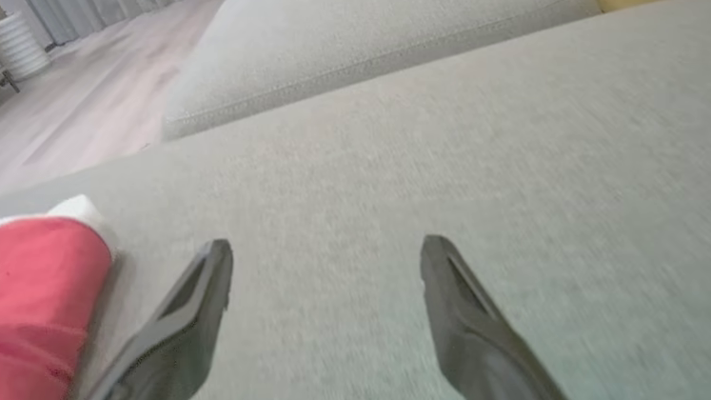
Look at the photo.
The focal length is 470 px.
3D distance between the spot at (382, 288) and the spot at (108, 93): 220.8 cm
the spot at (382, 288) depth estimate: 19.4 cm
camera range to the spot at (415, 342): 17.2 cm
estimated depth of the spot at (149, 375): 7.0 cm
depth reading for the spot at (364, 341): 17.6 cm
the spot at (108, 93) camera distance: 203.0 cm
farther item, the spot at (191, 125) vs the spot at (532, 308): The spot at (191, 125)
